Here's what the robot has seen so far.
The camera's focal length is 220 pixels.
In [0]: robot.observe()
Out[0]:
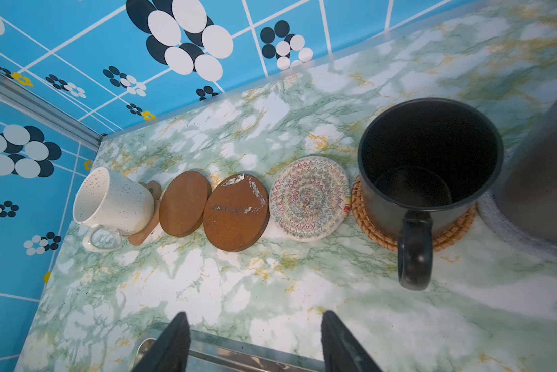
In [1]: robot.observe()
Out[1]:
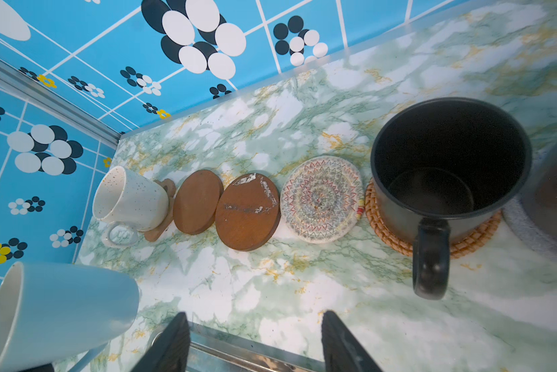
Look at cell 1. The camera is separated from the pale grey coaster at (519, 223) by 184 mm.
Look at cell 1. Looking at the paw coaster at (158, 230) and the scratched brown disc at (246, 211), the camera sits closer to the scratched brown disc.
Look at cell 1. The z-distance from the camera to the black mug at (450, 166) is 207 mm.
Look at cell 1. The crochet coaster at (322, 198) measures 99 mm across.
